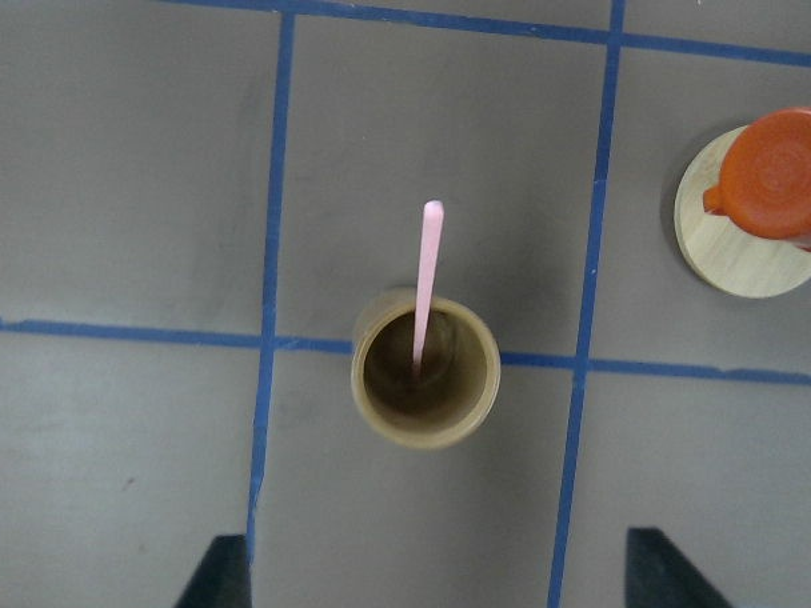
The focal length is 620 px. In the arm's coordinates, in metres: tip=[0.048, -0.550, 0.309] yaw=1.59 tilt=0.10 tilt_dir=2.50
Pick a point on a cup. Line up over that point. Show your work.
Cup: pixel (430, 412)
Where the gripper would land: (386, 401)
Gap right in the image ≈ 0.027 m
Gap up in the image ≈ -0.009 m
Image right, in the arm's axes = (cos(yaw), sin(yaw)) = (cos(1.59), sin(1.59)) = (-0.019, 1.000)
Image up, in the arm's axes = (-sin(yaw), cos(yaw)) = (-1.000, -0.019)
Move = gap right · image right + gap up · image up = 0.027 · (-0.019, 1.000) + (-0.009) · (-1.000, -0.019) = (0.008, 0.027) m
Goal = tip + move = (0.048, -0.550) + (0.008, 0.027) = (0.056, -0.523) m
Length of the move = √(0.008² + 0.027²) = 0.028 m
Lined up to begin with (within 0.02 m)? 0.028 ≥ 0.02, so no
